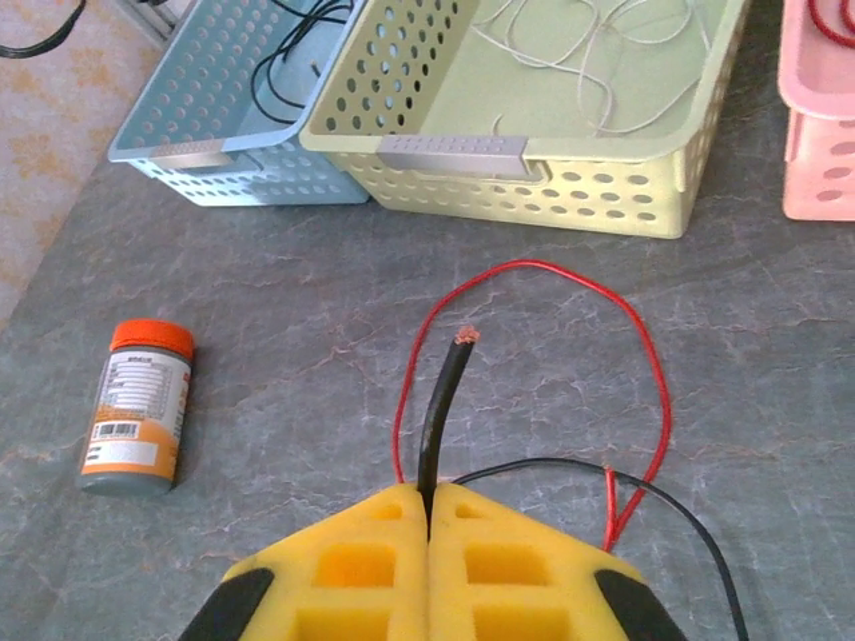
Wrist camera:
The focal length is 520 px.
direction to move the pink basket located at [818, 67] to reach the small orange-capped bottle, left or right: left
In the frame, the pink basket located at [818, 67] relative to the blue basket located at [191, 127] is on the right.
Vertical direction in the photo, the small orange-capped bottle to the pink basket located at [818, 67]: up.
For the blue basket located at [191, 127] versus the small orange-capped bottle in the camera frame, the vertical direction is up.
